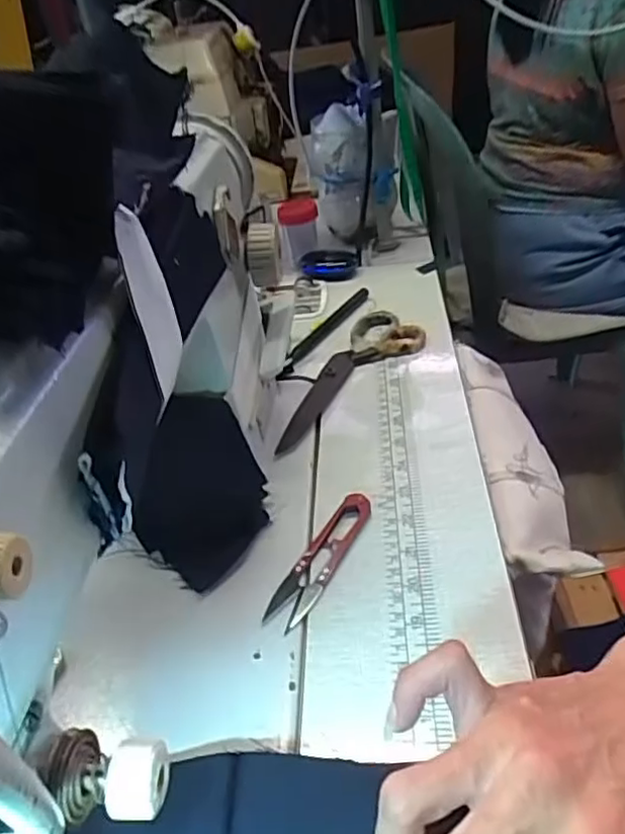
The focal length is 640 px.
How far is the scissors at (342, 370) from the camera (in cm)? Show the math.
Opposite edges: (274, 451), (425, 333)
Real size across the view ≈ 15.8 cm
Apparent size = sqrt((425 - 274)^2 + (451 - 333)^2) = 192 px
Depth = focal length * real size / apparent size = 640 * 15.8 / 192 = 52.7 cm
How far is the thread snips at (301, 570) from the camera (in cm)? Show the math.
Opposite edges: (361, 493), (264, 624)
Real size across the view ≈ 9.8 cm
Apparent size = sqrt((361 - 264)^2 + (624 - 493)^2) = 163 px
Depth = focal length * real size / apparent size = 640 * 9.8 / 163 = 38.5 cm
